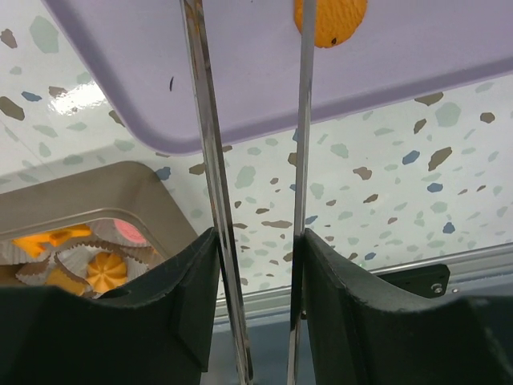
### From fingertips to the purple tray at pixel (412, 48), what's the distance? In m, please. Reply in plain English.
Measured from the fingertips, the purple tray is 0.159 m away.

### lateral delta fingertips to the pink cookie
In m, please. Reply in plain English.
To be in line with the pink cookie, the fingertips should slide 0.121 m to the left.

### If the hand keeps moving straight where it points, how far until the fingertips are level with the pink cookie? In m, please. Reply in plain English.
For the fingertips to be even with the pink cookie, the arm must advance 0.074 m.

